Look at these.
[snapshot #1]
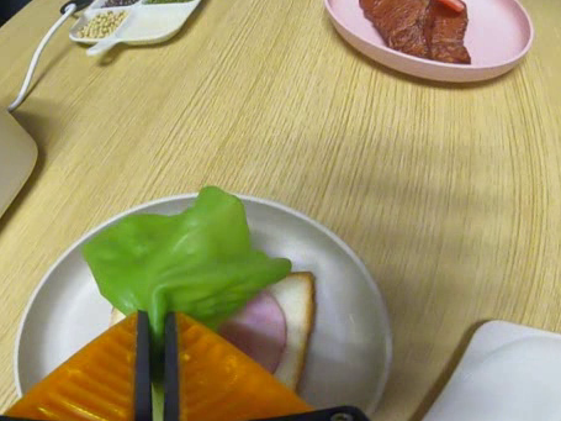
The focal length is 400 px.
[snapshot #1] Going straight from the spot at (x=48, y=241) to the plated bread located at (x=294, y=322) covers 19.3 cm.
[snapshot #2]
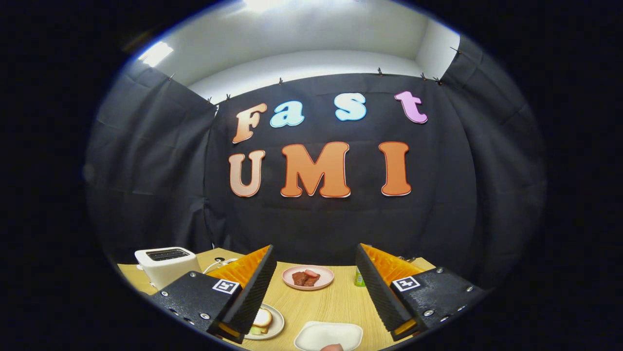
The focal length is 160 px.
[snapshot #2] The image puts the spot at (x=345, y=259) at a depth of 72.4 cm.
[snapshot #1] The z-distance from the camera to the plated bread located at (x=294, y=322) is 19.8 cm.
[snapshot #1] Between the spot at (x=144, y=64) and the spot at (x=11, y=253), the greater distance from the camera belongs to the spot at (x=144, y=64).
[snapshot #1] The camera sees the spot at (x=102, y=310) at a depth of 21.9 cm.
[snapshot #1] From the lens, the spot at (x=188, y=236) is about 16.4 cm away.
